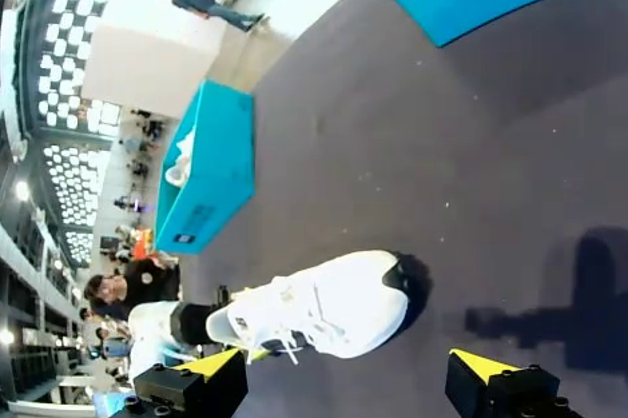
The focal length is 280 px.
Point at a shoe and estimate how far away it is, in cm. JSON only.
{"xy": [338, 307], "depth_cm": 25.7}
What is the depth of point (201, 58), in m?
4.011
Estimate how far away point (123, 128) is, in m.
5.185
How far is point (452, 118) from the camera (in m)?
0.260
